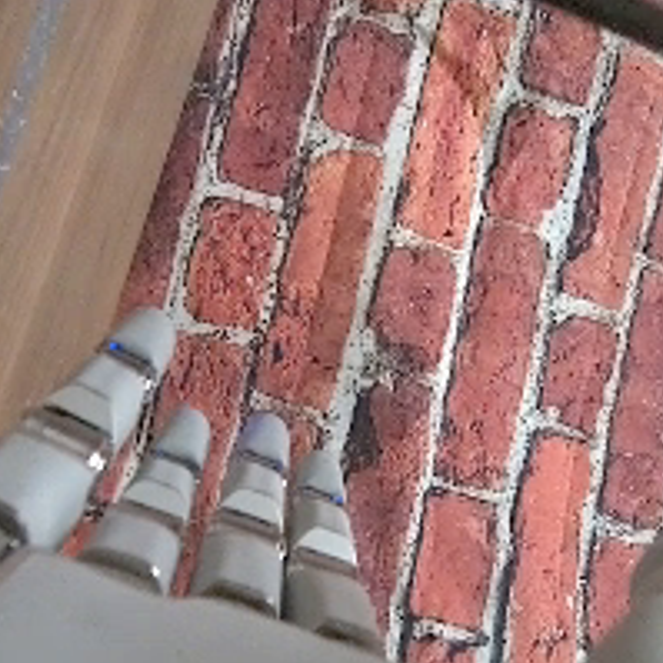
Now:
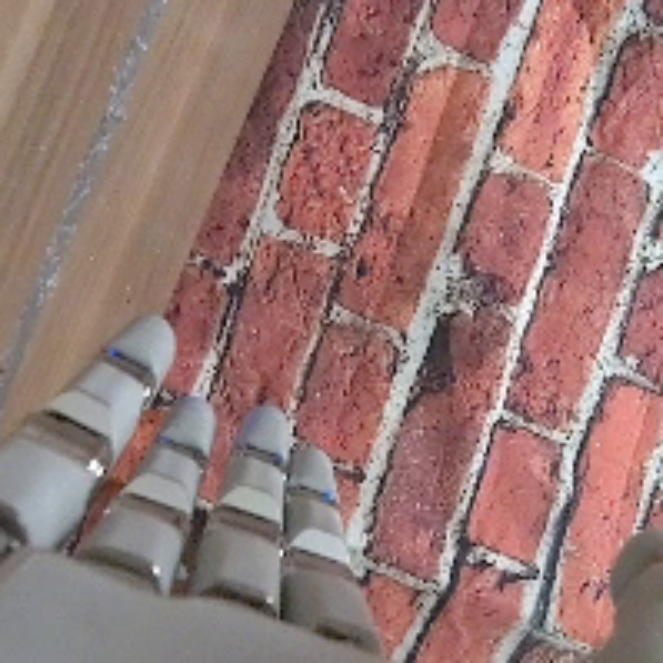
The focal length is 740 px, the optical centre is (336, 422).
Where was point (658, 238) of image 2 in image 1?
[562, 291]
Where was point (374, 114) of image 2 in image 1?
[274, 203]
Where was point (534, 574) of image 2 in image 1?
[483, 640]
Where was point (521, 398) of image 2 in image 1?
[449, 462]
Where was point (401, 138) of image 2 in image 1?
[302, 223]
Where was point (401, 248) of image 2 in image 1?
[314, 328]
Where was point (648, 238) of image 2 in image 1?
[552, 292]
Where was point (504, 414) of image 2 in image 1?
[435, 481]
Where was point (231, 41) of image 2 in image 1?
[114, 150]
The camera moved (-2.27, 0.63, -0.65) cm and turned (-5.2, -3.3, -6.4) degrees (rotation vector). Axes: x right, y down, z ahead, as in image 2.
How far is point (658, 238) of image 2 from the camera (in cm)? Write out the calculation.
Match in image 1: (562, 291)
Lens distortion: small, but non-square pixels can throw off triangulation
Depth: about 56.6 cm
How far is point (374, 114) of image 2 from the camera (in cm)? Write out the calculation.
Match in image 1: (274, 203)
Lens distortion: small, but non-square pixels can throw off triangulation
Depth: about 53.9 cm
